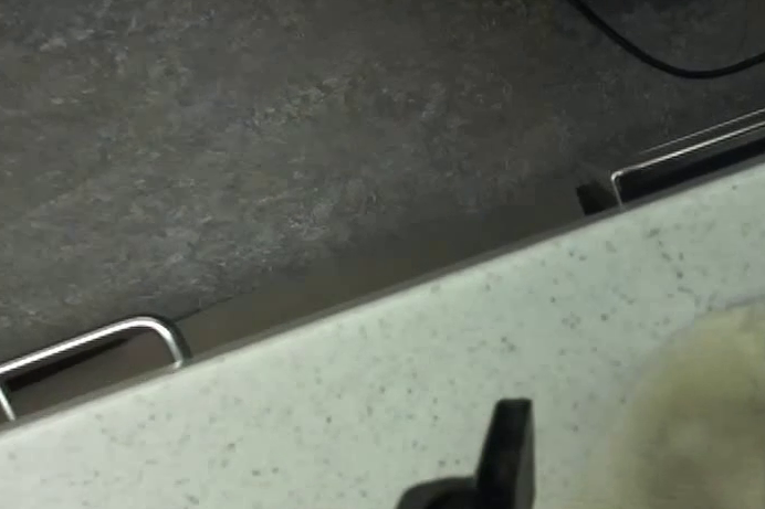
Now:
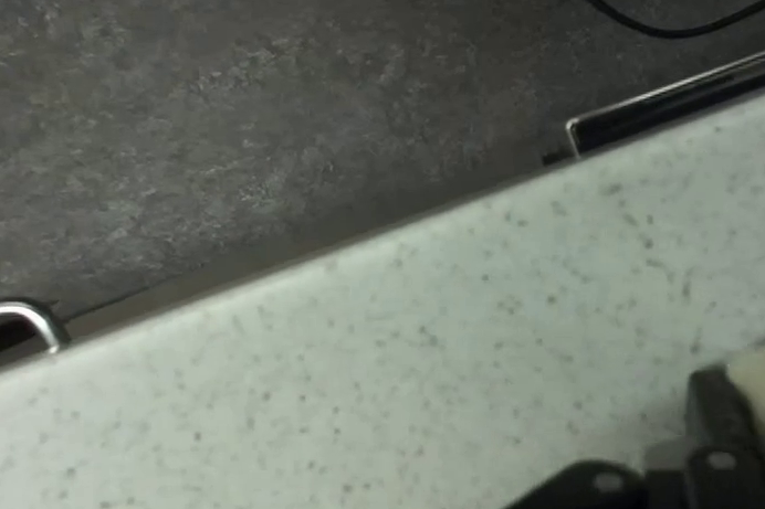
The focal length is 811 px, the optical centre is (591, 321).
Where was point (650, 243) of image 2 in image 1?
[681, 274]
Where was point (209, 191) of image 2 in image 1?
[260, 219]
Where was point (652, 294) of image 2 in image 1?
[683, 314]
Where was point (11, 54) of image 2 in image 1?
[83, 92]
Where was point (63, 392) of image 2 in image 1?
[228, 384]
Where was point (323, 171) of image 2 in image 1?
[366, 201]
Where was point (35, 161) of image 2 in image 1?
[101, 190]
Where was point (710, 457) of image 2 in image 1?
on the gripper
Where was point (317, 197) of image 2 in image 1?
[361, 225]
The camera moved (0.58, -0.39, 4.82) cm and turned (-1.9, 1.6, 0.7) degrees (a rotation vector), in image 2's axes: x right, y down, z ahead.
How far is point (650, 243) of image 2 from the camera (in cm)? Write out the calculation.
Same point in image 1: (681, 274)
Lens distortion: small
With the camera's turn undone = (681, 274) rotated by (1.9, -1.6, -0.7) degrees = (658, 246)
Shift in x = 658 - 650 = 8 px, too small to triangulate
Estimated depth ≈ 16.9 cm
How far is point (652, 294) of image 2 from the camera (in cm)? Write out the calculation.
Same point in image 1: (683, 314)
Lens distortion: small
With the camera's turn undone = (683, 314) rotated by (1.9, -1.6, -0.7) degrees = (660, 286)
Shift in x = 660 - 652 = 8 px, too small to triangulate
Estimated depth ≈ 17.1 cm
